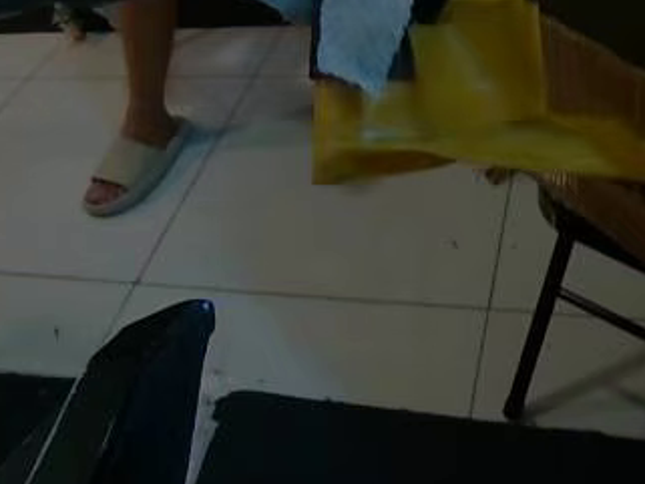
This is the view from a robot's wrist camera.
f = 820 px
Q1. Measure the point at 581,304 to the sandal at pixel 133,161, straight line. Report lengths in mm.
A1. 760

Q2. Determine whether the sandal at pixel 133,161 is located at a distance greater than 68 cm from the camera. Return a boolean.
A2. true

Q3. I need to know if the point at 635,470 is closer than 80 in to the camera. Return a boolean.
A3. true

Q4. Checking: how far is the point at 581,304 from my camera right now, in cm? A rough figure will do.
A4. 95

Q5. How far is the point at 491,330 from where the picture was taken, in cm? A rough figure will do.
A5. 102

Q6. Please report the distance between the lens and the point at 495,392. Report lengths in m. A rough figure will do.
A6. 0.96

